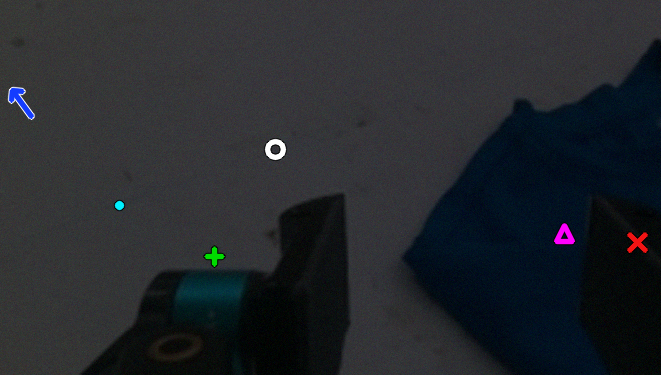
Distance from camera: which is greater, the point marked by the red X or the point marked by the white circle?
the point marked by the white circle

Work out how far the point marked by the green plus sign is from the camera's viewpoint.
20.3cm

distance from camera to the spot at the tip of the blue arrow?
26.0cm

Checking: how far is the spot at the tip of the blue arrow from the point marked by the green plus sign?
11.9cm

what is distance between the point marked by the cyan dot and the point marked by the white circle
6.2cm

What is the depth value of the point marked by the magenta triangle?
22.4cm

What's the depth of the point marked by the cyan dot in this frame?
21.7cm

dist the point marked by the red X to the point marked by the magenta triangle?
14.5cm

